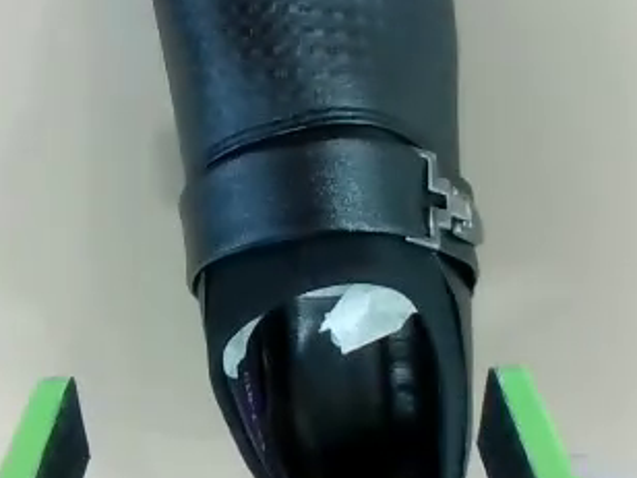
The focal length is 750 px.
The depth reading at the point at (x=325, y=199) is 6.4 inches.
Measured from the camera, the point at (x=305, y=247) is 6.5 inches away.
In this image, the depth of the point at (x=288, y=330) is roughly 6.7 inches.
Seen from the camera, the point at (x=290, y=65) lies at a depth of 6.6 inches.
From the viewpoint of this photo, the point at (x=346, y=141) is 6.5 inches away.
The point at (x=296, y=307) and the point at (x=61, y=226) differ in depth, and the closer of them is the point at (x=296, y=307).
